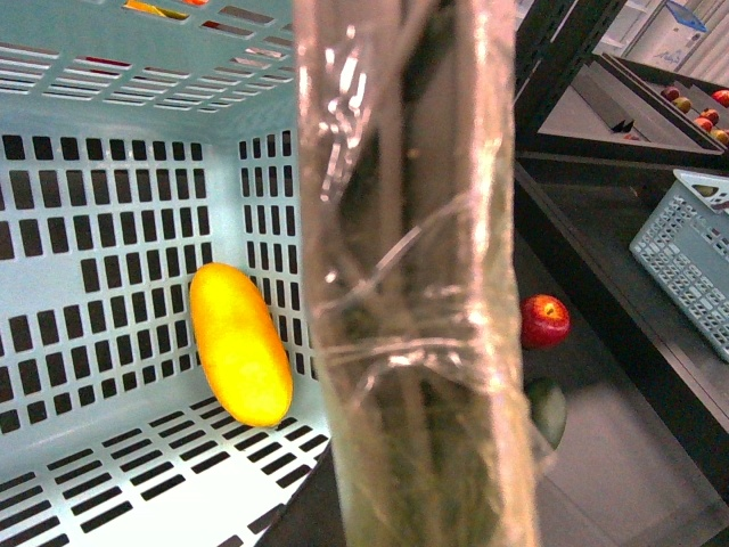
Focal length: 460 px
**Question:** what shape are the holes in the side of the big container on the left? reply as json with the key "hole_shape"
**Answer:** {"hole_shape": "rectangular"}

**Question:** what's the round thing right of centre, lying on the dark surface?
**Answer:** a shiny red apple

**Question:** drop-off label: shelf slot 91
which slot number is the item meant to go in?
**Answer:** slot 91

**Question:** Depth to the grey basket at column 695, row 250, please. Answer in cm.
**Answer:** ~88.5 centimeters

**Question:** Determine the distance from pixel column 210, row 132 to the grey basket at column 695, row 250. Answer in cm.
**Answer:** ~95.1 centimeters

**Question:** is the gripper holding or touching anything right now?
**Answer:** it doesn't look like it's holding anything, though i can't see all of it clearly.

